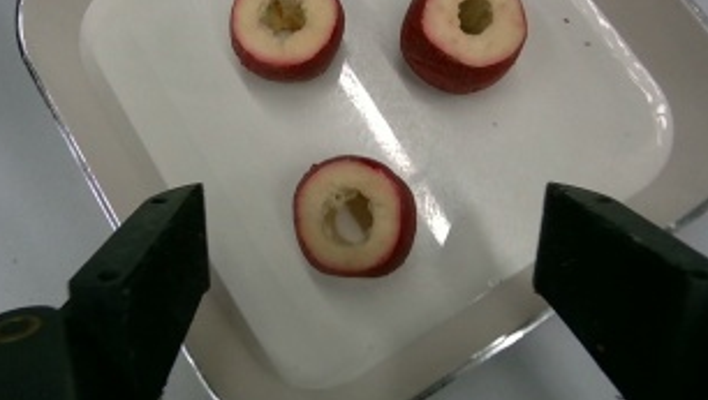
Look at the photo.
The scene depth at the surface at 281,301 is 13.4 centimetres.
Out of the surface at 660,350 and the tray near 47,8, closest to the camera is the surface at 660,350.
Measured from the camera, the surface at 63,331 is 6.1 centimetres away.
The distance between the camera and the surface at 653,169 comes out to 13.9 centimetres.
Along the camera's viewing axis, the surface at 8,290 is 13.5 centimetres out.
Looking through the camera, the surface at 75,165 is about 14.0 centimetres away.
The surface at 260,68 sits 12.5 centimetres from the camera.
